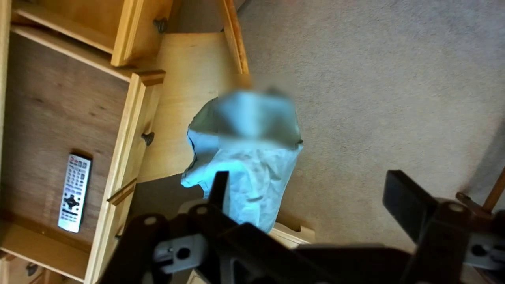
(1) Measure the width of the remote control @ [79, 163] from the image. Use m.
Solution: I'd estimate 0.053 m.
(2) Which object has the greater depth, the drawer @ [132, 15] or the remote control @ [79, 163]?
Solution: It would be the remote control.
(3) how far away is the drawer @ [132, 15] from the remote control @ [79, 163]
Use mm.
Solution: Looks like 365 mm.
